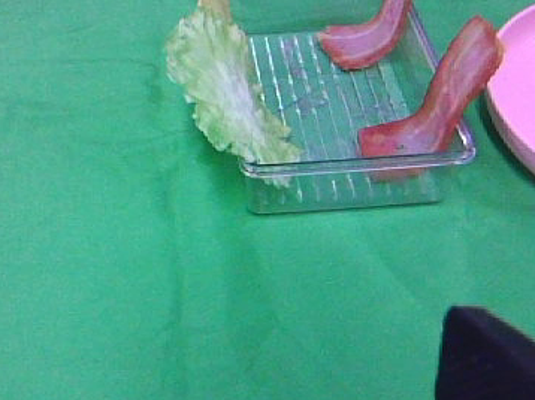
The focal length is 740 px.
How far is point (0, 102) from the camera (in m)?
0.519
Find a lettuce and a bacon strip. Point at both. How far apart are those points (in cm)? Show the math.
Lettuce: pixel (208, 54), depth: about 43.8 cm
Bacon strip: pixel (357, 45), depth: about 53.7 cm
Offset in the image plane: about 11.2 cm
Depth offset = 53.7 - 43.8 = 9.9 cm
Straight-line distance = sqrt(offset in the image plane^2 + depth offset^2) = sqrt(11.2^2 + 9.9^2) = 14.9 cm
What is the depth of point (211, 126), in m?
0.405
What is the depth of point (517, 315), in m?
0.401
